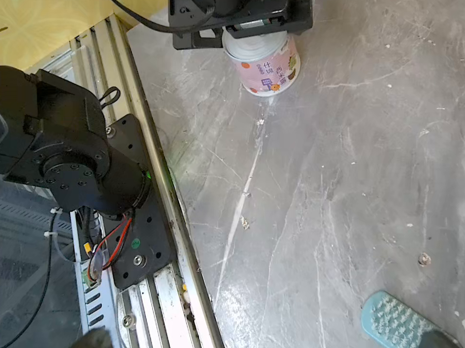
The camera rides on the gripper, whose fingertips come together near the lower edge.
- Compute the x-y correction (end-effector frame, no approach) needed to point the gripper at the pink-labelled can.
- Right 0.3in, up 1.0in.
